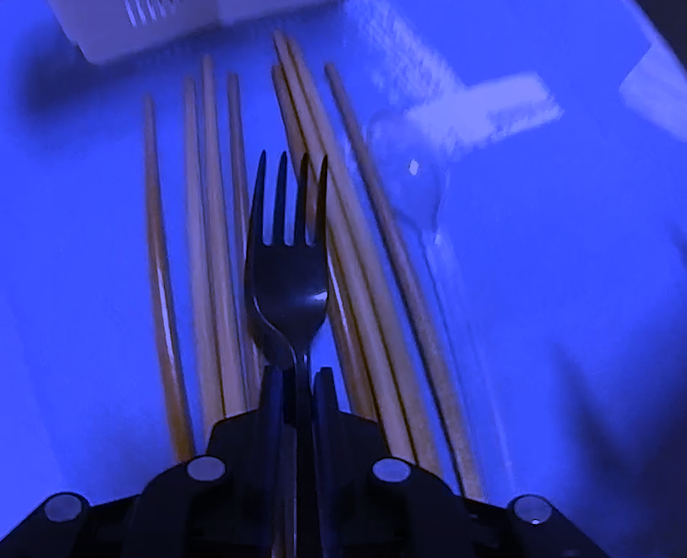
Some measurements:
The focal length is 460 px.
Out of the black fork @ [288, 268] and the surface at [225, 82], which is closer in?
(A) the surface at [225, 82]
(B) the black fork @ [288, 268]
(B)
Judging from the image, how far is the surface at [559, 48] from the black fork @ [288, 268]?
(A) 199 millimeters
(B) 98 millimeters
(A)
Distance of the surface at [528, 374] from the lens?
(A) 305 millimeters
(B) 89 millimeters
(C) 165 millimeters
(C)
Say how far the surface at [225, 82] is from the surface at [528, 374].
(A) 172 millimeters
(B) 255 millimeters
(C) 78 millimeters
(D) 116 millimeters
(A)
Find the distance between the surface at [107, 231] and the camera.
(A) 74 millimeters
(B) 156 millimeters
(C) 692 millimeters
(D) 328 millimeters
(B)
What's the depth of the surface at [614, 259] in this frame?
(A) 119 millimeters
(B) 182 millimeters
(B)
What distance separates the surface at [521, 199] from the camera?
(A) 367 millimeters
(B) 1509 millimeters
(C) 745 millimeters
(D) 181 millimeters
(D)
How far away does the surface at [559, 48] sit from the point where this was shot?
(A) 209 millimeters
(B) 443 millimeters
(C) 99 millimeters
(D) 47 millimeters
(A)
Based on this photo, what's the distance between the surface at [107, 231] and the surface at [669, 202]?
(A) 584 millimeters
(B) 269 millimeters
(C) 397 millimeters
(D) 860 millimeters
(B)
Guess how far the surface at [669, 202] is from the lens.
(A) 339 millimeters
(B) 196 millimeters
(B)
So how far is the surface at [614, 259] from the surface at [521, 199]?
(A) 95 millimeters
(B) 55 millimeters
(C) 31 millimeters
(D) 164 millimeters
(B)
